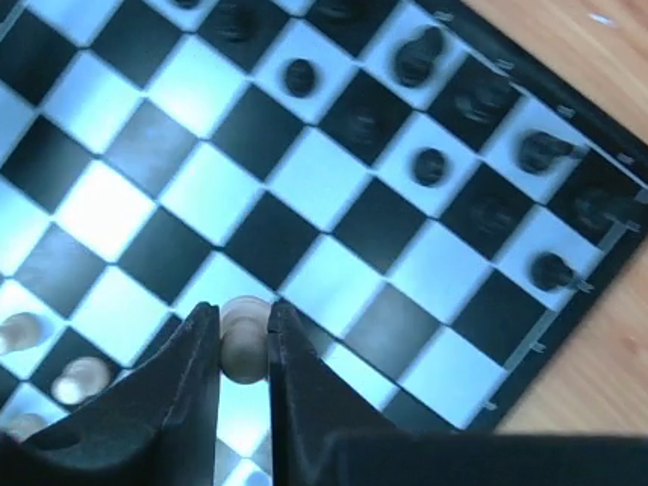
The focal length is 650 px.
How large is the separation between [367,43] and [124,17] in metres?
0.100

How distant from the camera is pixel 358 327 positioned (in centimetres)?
27.3

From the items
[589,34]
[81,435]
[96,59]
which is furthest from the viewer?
[589,34]

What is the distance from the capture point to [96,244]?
26.6 centimetres

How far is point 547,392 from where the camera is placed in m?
0.296

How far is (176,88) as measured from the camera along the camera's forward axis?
10.36 inches

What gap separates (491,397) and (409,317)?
0.160 feet

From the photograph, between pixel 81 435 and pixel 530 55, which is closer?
pixel 81 435

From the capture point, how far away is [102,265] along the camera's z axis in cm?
26.6

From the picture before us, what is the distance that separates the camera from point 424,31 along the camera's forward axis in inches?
10.49

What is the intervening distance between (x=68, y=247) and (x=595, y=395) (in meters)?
0.238

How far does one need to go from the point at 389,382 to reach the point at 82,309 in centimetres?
13.2

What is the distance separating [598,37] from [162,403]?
269 mm

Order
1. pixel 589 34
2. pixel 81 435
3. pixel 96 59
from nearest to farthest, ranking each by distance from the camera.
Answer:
pixel 81 435 → pixel 96 59 → pixel 589 34

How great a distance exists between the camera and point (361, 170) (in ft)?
0.882

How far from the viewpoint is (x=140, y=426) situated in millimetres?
77

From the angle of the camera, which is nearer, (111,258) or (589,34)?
(111,258)

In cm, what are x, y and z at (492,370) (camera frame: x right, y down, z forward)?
(7.0, 5.3, 27.8)

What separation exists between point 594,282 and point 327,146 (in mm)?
124

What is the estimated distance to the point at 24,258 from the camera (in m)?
0.264

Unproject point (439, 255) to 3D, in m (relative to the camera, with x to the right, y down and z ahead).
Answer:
(0.047, 0.005, 0.273)

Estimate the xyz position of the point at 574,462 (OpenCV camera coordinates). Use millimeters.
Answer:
(12, 11, 34)

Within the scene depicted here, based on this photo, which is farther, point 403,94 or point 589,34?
point 589,34
